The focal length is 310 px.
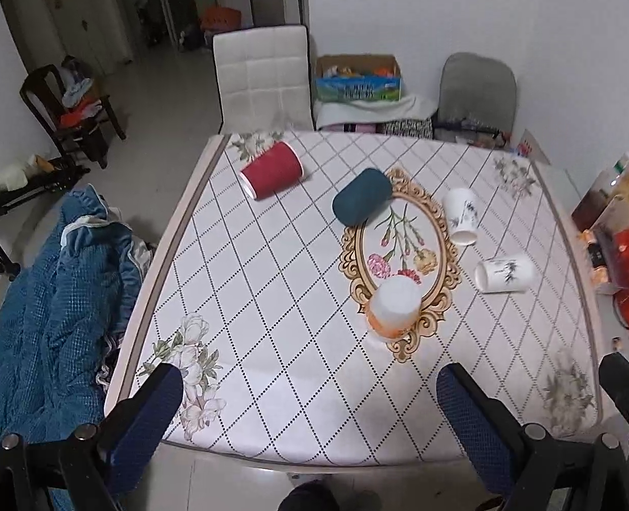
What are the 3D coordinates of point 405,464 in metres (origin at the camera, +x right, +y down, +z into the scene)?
(0.129, 0.289, 0.350)

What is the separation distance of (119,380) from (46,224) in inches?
78.75

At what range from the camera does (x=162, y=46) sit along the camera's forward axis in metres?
3.449

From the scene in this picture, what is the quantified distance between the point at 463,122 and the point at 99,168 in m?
2.398

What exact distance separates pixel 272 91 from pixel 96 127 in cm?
154.6

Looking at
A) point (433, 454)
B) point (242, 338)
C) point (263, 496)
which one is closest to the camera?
point (433, 454)

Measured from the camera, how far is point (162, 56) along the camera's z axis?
3204mm

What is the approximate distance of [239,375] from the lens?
0.420 m

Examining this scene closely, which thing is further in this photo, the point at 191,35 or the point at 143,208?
the point at 191,35

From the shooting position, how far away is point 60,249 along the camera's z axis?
0.837m

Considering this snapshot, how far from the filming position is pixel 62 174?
163.2 centimetres

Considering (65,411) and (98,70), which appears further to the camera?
(98,70)

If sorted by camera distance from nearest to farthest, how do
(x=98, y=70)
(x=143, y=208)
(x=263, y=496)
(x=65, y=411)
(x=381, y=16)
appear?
(x=65, y=411) → (x=263, y=496) → (x=381, y=16) → (x=143, y=208) → (x=98, y=70)

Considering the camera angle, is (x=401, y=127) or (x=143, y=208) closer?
(x=401, y=127)

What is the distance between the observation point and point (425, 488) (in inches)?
32.46

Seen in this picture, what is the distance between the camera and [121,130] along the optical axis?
6.655ft

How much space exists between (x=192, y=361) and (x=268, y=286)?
0.563 feet

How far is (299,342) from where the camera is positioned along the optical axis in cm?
44.9

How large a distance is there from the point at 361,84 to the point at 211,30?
10.290 ft

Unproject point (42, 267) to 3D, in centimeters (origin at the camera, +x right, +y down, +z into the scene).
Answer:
(-100.5, 2.4, 82.5)

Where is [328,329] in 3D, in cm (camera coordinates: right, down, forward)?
(2.2, 11.1, 45.9)

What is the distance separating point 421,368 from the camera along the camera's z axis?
42.0cm

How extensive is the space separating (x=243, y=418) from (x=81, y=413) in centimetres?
71.8
